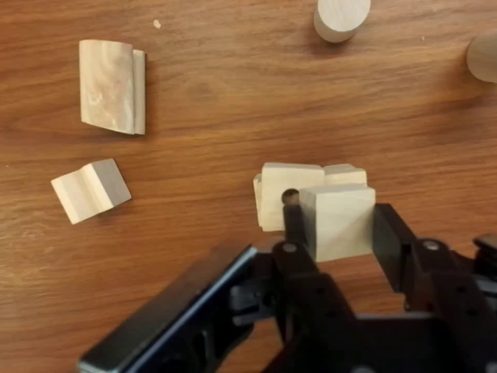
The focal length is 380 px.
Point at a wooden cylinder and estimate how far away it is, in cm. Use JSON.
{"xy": [346, 22], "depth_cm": 21.2}
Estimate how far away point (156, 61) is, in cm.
25.1
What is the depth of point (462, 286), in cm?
9.9
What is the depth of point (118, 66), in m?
0.22
